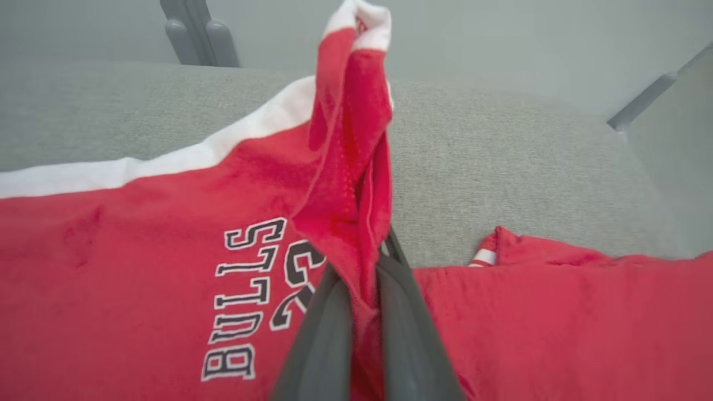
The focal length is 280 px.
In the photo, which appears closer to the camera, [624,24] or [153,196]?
[153,196]

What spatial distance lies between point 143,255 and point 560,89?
802mm

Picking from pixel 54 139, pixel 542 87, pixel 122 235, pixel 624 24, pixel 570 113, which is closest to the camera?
pixel 122 235

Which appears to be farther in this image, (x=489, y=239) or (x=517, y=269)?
(x=489, y=239)

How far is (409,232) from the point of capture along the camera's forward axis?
17.6 cm

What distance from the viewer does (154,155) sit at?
186 mm

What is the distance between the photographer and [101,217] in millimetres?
137

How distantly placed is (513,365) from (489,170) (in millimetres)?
136

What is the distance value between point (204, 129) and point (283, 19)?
374 mm

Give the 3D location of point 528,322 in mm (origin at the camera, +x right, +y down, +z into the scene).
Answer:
(87, 62, 134)

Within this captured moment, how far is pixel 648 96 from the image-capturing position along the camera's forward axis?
61.4 centimetres

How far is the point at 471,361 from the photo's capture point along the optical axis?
0.393ft

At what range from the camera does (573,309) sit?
0.141 metres

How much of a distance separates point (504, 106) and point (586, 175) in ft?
0.305

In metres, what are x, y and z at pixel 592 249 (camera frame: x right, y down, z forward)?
(0.152, 0.032, 0.171)

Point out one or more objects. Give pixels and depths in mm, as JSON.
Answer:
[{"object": "garment", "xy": [139, 234], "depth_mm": 136}]

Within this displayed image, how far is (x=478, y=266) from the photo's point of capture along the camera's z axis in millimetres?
162

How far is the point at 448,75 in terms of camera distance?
572mm
